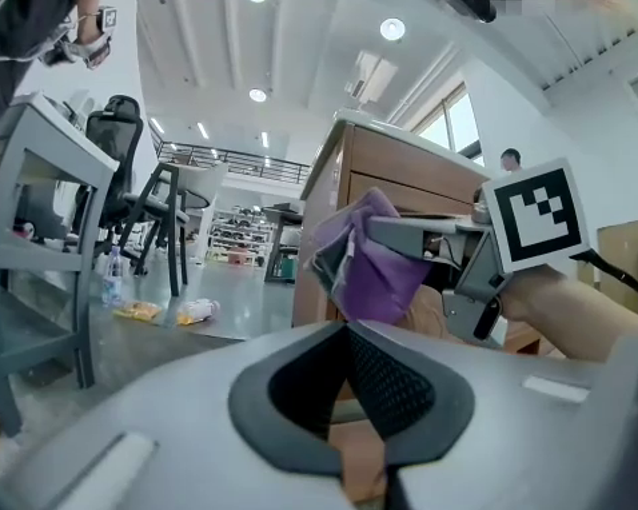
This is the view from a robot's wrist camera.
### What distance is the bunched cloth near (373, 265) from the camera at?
0.21 m

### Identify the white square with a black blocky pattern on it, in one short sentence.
It is a fiducial marker attached to a hand-held gripper.

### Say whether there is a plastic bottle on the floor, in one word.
Yes

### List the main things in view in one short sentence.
In view are a gripper, a hand holding a second gripper with a marker, a purple cloth, a wooden cabinet, chairs, a bottle and snack-like packages on the floor.

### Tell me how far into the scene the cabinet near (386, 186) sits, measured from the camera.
0.25 m

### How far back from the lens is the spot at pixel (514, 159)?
1.93 m

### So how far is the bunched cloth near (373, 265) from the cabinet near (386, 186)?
0.11 m

